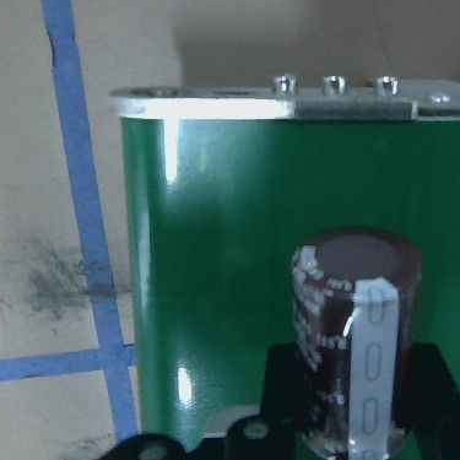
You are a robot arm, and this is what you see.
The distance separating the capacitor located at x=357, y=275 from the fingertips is 4.9 centimeters.
